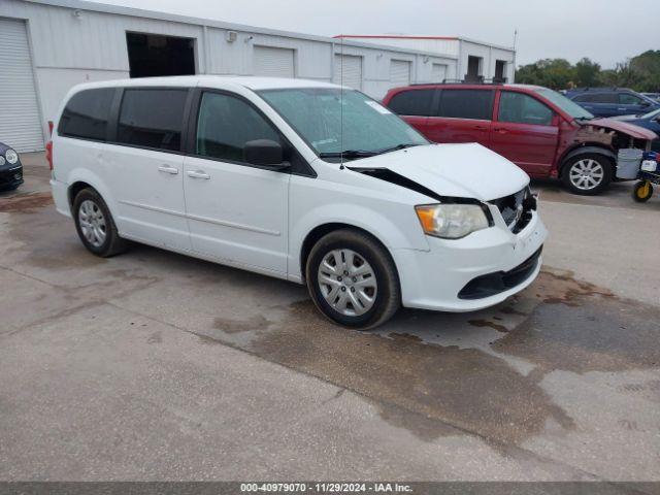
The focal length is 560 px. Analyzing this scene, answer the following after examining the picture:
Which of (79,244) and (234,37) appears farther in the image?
(234,37)

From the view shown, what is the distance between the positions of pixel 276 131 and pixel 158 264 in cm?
225

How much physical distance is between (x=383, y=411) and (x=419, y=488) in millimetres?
619

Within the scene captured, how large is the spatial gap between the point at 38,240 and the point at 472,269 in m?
5.37

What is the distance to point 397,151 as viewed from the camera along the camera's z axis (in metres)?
4.48

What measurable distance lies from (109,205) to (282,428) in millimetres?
3517

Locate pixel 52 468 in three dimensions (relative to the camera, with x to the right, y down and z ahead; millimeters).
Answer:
(-1321, 1051, 2670)

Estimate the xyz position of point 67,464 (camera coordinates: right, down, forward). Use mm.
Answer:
(-1261, 1043, 2699)

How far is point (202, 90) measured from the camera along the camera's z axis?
15.5 feet

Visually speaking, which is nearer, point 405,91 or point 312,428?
point 312,428

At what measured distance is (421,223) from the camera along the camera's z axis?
363cm

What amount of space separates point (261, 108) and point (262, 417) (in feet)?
7.70

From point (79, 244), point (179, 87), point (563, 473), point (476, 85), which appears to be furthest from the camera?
point (476, 85)

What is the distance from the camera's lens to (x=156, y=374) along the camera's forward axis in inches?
139

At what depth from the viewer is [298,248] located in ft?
13.8

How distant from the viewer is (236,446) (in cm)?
282

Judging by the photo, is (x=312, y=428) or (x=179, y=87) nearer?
(x=312, y=428)

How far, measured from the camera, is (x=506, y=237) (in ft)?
12.5

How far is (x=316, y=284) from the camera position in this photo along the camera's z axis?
4188mm

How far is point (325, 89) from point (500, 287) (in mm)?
2325

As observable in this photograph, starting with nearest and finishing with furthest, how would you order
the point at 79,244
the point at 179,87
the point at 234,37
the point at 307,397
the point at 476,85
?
1. the point at 307,397
2. the point at 179,87
3. the point at 79,244
4. the point at 476,85
5. the point at 234,37

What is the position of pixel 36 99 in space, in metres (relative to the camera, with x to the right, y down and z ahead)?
(-7.43, -3.75, 14.23)

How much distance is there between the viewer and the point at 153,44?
20297mm
